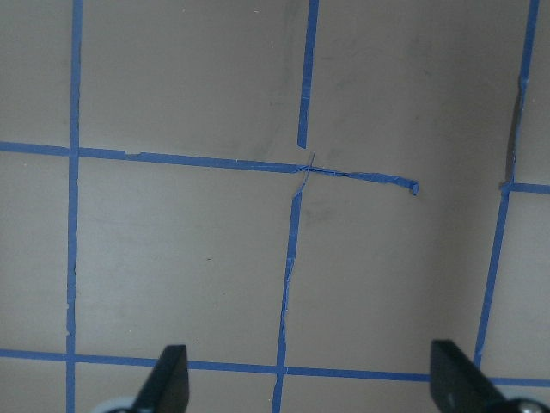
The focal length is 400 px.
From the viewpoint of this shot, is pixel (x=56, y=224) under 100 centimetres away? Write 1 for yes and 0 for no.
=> 1
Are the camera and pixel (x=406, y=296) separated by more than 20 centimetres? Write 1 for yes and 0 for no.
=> 1
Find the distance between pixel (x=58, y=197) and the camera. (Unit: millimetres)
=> 435 millimetres.
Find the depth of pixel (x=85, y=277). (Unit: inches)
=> 17.7 inches.
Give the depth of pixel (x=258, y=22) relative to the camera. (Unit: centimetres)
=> 41.5 centimetres.
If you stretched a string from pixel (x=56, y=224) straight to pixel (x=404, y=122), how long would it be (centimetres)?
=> 39.8 centimetres.
